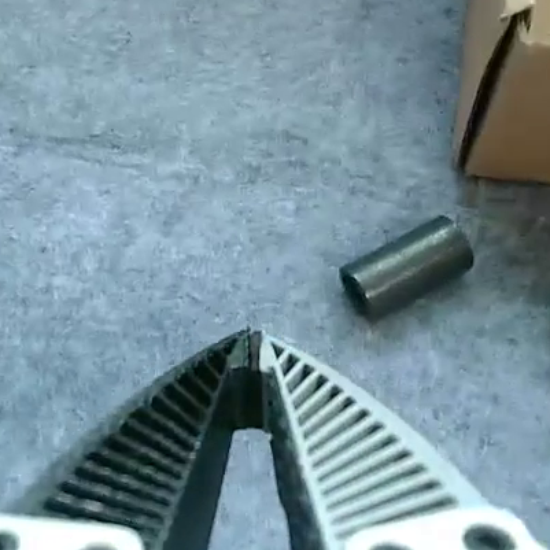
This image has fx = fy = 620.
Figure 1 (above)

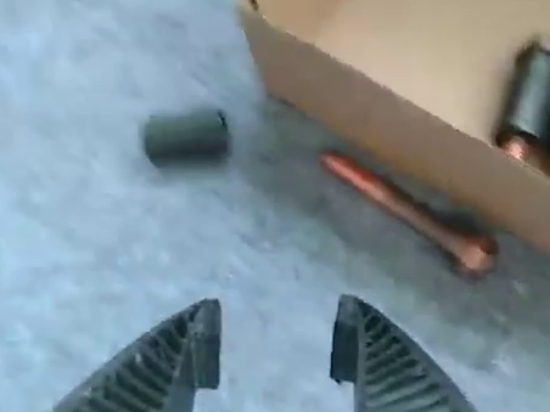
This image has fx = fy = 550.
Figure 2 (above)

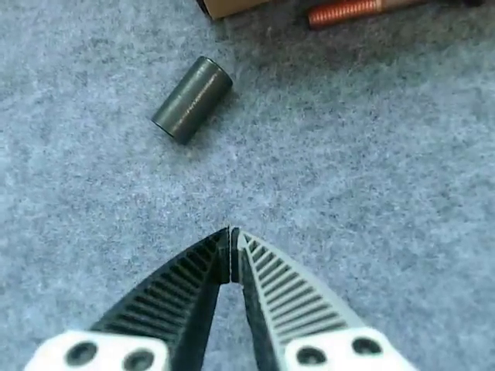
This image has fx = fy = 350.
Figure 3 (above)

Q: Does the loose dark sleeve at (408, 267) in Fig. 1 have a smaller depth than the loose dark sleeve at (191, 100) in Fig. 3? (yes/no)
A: no
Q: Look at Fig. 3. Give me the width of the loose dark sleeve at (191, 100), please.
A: about 0.7 inches
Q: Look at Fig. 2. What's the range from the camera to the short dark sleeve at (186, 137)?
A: about 9.2 inches
